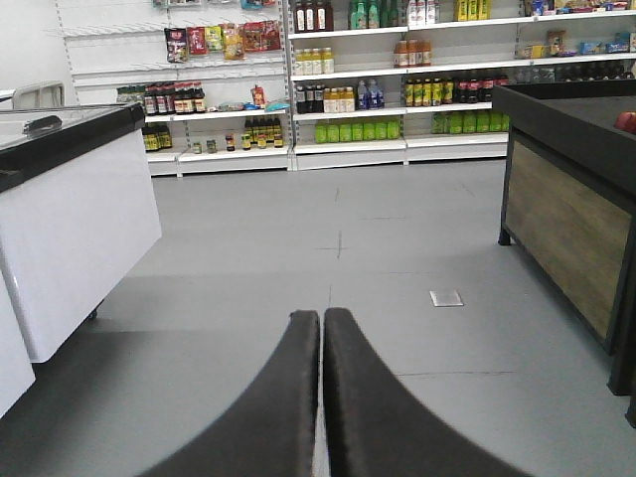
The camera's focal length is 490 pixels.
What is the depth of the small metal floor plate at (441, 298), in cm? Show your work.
Physical span ≈ 12.0 cm
Endpoints: (430, 298), (461, 298)
Apparent span = 461 - 430 = 31 px
Distance = focal length * physical span / apparent span = 490 * 12.0 / 31 = 189.7 cm
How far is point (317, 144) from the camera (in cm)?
408.7
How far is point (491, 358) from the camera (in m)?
1.610
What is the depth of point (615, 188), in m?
1.335
